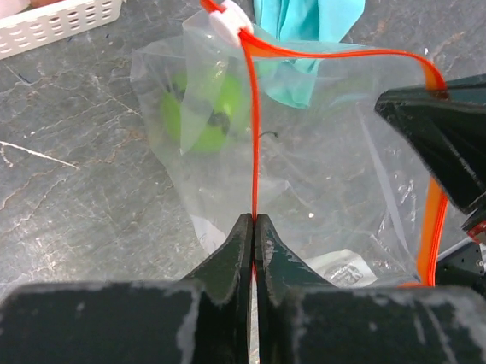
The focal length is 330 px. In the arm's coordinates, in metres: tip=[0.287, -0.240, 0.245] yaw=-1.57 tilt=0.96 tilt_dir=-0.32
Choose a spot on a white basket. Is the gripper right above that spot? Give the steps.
White basket: pixel (26, 31)
Spot straight below the gripper: (168, 196)
Gap right in the picture ≈ -0.120 m
Gap up in the picture ≈ 0.137 m
Picture right, in the arm's axes = (cos(yaw), sin(yaw)) = (cos(-1.57), sin(-1.57)) = (0.001, -1.000)
Picture up, in the arm's axes = (-sin(yaw), cos(yaw)) = (1.000, 0.001)
Move = gap right × picture right + gap up × picture up = -0.120 × (0.001, -1.000) + 0.137 × (1.000, 0.001) = (0.137, 0.120) m
New position = tip + move = (0.287, -0.240) + (0.137, 0.120) = (0.424, -0.120) m
Length of the move = √(0.137² + 0.120²) = 0.182 m
Lined up (within 0.02 m)? 0.182 ≥ 0.02, so no
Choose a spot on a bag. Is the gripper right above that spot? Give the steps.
Bag: pixel (349, 197)
Spot straight below the gripper: (168, 196)
Gap right in the picture ≈ 0.245 m
Gap up in the picture ≈ -0.007 m
Picture right, in the arm's axes = (cos(yaw), sin(yaw)) = (cos(-1.57), sin(-1.57)) = (0.001, -1.000)
Picture up, in the arm's axes = (-sin(yaw), cos(yaw)) = (1.000, 0.001)
Move = gap right × picture right + gap up × picture up = 0.245 × (0.001, -1.000) + (-0.007) × (1.000, 0.001) = (-0.007, -0.245) m
New position = tip + move = (0.287, -0.240) + (-0.007, -0.245) = (0.280, -0.485) m
Length of the move = √((-0.007)² + (-0.245)²) = 0.245 m
Lined up (within 0.02 m)? 0.245 ≥ 0.02, so no
